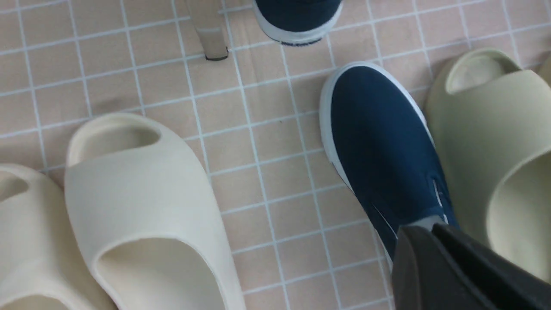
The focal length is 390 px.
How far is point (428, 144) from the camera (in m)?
0.342
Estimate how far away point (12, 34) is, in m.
0.371
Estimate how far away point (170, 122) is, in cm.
37.4
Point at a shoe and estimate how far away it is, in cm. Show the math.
Location: (295, 20)
Edge pixels: (258, 23), (335, 23)
Size in the image = 335 - 258 = 77 px
Physical size ≈ 5.7 cm
Depth = focal length × physical size / size in the image = 390 × 5.7 / 77 = 28.9 cm
